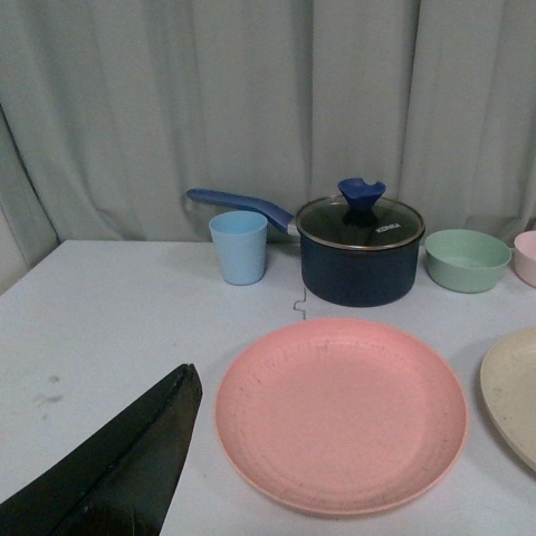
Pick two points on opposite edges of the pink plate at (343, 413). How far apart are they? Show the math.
Physical size: about 22.0 cm
Opposite edges: (216, 417), (468, 417)
Size in the image = 468 - 216 = 252 px
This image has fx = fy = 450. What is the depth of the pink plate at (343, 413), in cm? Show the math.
Depth = focal length * physical size / size in the image = 450 * 22.0 / 252 = 39.3 cm
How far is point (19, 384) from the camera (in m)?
0.449
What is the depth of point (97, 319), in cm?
54.5
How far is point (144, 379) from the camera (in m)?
0.462
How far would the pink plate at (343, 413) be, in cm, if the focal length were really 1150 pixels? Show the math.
Depth = focal length * physical size / size in the image = 1150 * 22.0 / 252 = 100.4 cm
